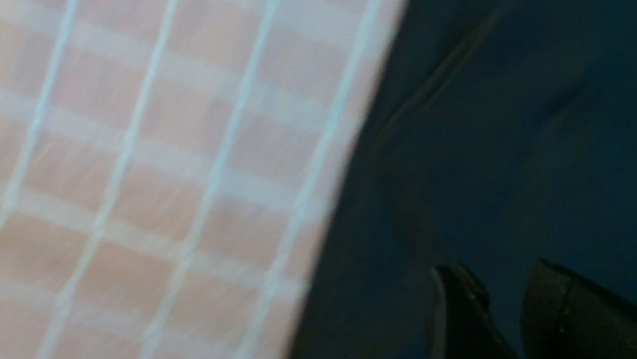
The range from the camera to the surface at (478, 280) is 24 cm.
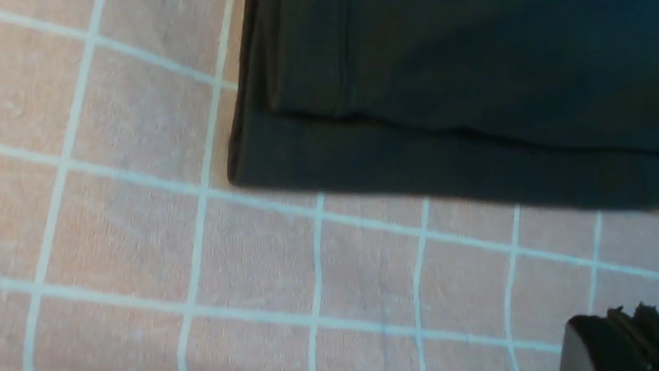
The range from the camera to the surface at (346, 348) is 29 cm.
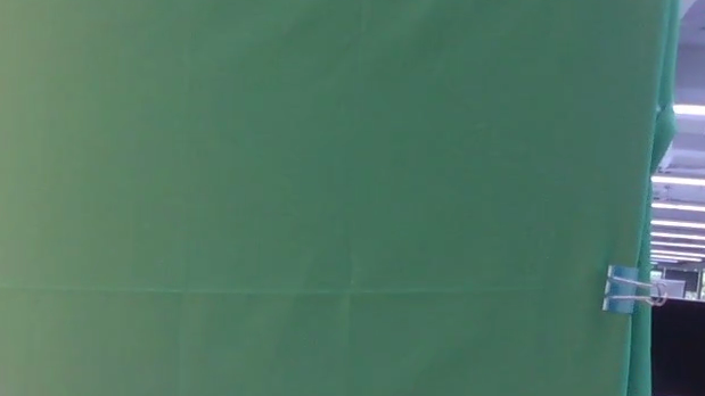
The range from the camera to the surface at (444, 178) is 75 cm.
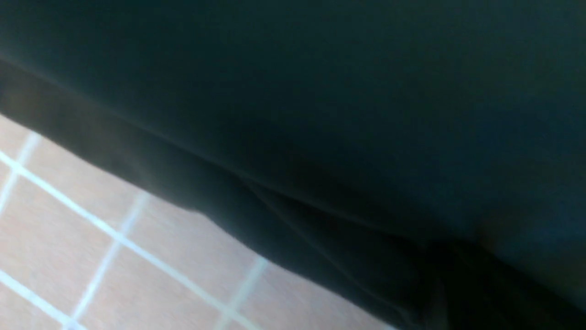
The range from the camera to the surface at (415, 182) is 13 cm.
